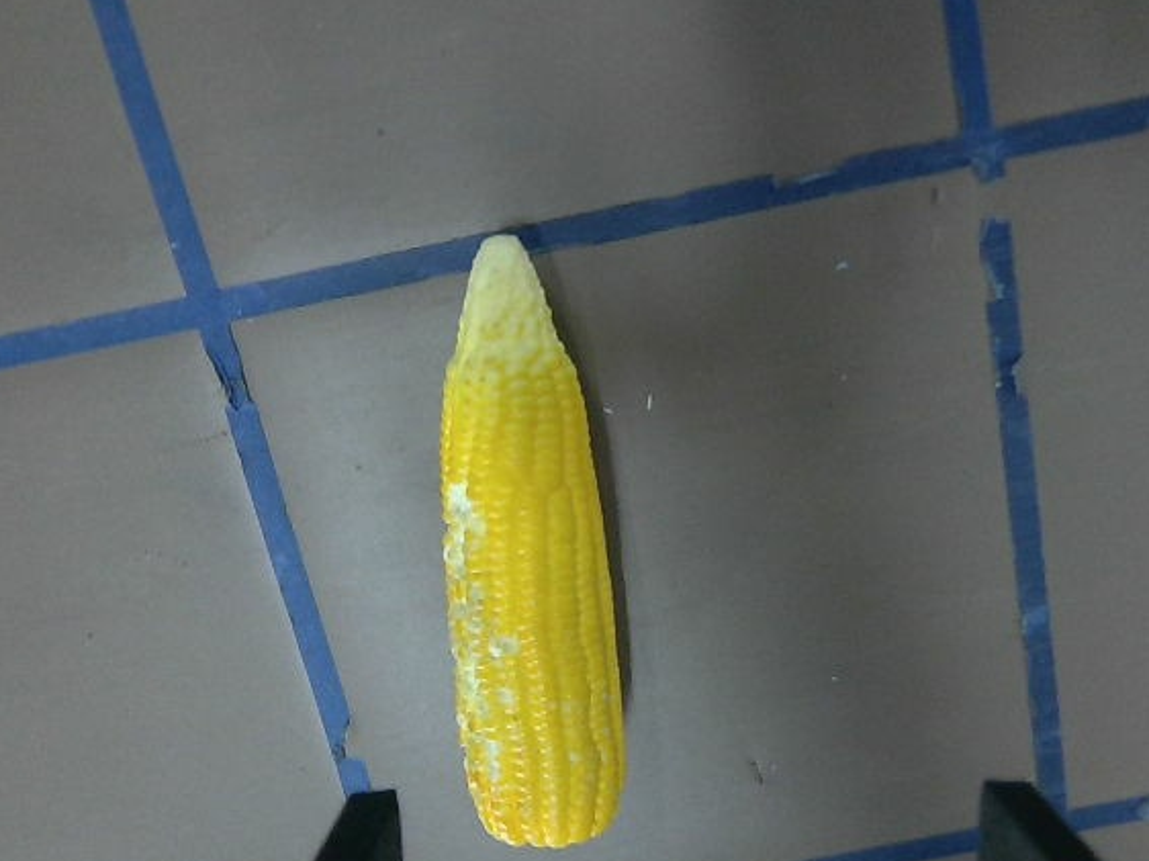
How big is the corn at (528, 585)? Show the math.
Physical span ≈ 17.9 cm
Endpoints: (500, 236), (550, 845)
Apparent span = √((550 - 500)² + (845 - 236)²) = 611 px
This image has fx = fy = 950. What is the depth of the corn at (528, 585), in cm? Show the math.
Distance from the camera = focal length × physical span / apparent span = 950 × 17.9 / 611 = 27.8 cm
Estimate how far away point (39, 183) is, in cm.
27.8
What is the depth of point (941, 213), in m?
0.285
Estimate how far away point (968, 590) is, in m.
0.318
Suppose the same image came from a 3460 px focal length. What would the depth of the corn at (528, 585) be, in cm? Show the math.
Distance from the camera = focal length × physical span / apparent span = 3460 × 17.9 / 611 = 101.4 cm
